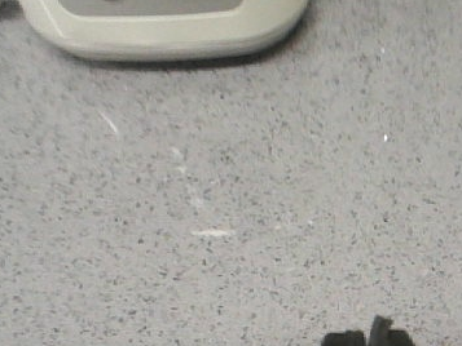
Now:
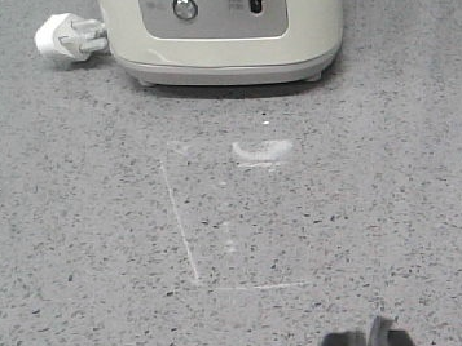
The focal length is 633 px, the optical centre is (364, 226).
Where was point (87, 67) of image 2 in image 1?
[0, 18]
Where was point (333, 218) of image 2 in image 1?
[306, 264]
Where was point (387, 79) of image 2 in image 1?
[368, 35]
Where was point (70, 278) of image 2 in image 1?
out of view
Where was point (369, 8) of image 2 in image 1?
out of view
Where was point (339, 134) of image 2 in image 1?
[312, 130]
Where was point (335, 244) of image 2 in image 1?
[310, 303]
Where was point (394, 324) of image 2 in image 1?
out of view
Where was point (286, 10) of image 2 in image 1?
out of view
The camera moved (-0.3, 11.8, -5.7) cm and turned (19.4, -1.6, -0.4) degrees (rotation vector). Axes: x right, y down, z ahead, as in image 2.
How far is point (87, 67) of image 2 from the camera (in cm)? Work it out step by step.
Match in image 1: (0, 18)
Lens distortion: small
Corrected for the turn = (0, 18) rotated by (-19.4, 1.6, 0.4) degrees = (41, 238)
Parallax in y = 238 - 67 = 171 px
Pixels from centre = 238 - 226 = 12 px
Depth = (focal length * move down - pixels from centre * move ahead) / parallax = (633 * 11.8 - 12 * (-5.7)) / 171 = (7469.4 - (-68.4)) / 171 = 7537.8 / 171 = 44.1 cm
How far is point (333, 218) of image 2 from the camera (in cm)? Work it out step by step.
Match in image 1: (306, 264)
Lens distortion: small
Corrected for the turn = (306, 264) rotated by (-19.4, 1.6, 0.4) degrees = (319, 492)
Parallax in y = 492 - 218 = 274 px
Pixels from centre = 492 - 226 = 266 px
Depth = (focal length * move down - pixels from centre * move ahead) / parallax = (633 * 11.8 - 266 * (-5.7)) / 274 = (7469.4 - (-1516.2)) / 274 = 8985.6 / 274 = 32.8 cm
